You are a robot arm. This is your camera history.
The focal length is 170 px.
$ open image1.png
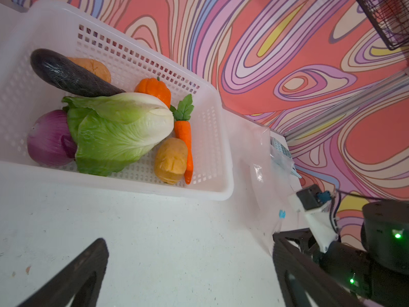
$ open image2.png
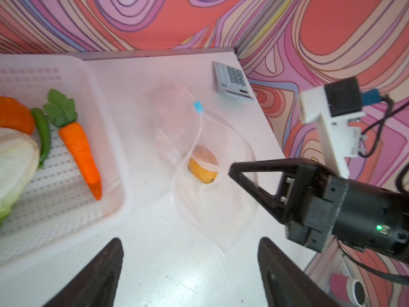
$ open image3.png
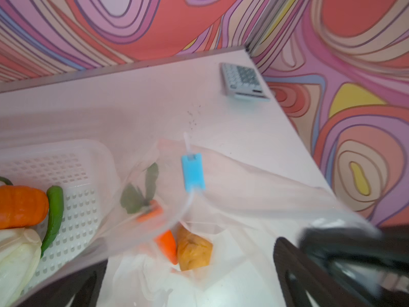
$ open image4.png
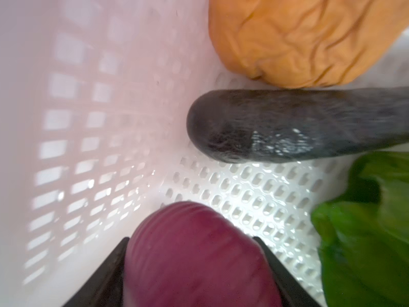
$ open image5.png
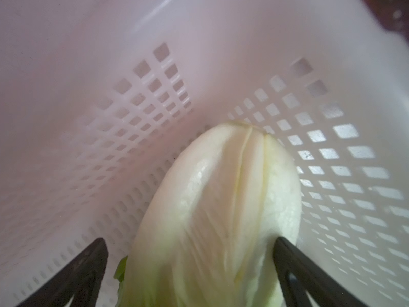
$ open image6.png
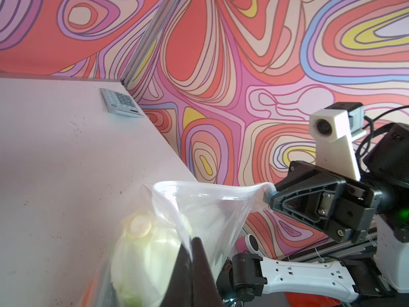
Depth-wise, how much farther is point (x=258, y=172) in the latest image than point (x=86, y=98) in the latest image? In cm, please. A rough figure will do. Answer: ~16 centimeters
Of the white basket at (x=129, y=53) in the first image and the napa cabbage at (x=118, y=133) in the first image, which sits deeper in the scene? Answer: the white basket
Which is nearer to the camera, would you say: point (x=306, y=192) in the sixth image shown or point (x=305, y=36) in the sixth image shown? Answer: point (x=306, y=192) in the sixth image shown
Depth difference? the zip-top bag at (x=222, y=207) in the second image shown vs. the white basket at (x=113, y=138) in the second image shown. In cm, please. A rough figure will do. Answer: ~19 centimeters
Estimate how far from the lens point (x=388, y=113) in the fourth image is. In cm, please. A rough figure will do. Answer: ~8 centimeters
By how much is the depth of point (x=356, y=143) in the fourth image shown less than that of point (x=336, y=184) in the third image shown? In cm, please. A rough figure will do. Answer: 49 centimeters
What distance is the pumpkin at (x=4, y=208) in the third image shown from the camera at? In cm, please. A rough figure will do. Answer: ~20 centimeters
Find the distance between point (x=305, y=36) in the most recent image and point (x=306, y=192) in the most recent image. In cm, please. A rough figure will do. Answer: ~51 centimeters
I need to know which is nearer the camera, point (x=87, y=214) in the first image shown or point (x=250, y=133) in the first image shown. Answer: point (x=87, y=214) in the first image shown
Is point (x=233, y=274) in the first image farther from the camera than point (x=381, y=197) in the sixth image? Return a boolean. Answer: true
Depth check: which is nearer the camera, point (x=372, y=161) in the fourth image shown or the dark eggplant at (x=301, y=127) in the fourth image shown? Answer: the dark eggplant at (x=301, y=127) in the fourth image shown
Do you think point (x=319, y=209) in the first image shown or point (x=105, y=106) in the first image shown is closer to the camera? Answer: point (x=105, y=106) in the first image shown
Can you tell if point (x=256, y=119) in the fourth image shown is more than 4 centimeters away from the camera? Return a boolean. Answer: true
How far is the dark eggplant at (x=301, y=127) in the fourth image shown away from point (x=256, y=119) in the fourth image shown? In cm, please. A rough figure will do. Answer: ~2 centimeters
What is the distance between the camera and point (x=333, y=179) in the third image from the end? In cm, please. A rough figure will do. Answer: ~13 centimeters
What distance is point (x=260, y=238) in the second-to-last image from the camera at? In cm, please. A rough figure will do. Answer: ~9 centimeters
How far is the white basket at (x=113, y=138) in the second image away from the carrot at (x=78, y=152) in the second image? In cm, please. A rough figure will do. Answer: ~9 centimeters
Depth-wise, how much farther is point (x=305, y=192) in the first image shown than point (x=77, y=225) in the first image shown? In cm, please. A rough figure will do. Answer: ~6 centimeters
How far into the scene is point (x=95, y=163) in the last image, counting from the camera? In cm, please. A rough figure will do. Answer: ~43 centimeters
